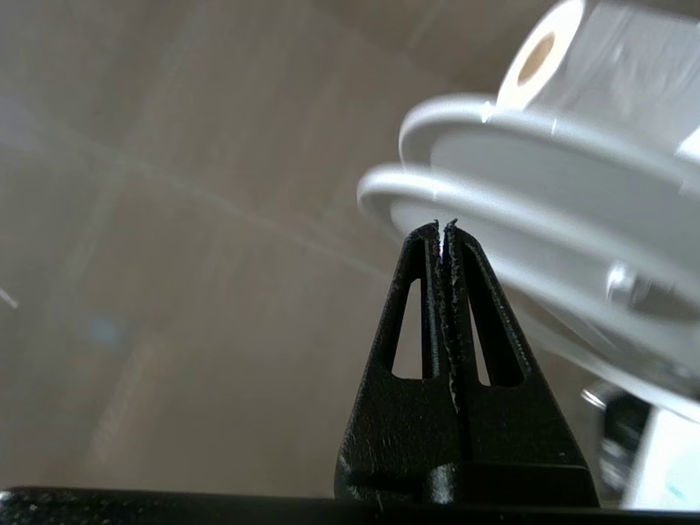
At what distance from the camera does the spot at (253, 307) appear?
0.751 m.
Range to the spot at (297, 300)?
0.759 m.
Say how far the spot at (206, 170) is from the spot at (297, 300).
0.238 m.
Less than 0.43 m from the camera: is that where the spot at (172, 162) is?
No.
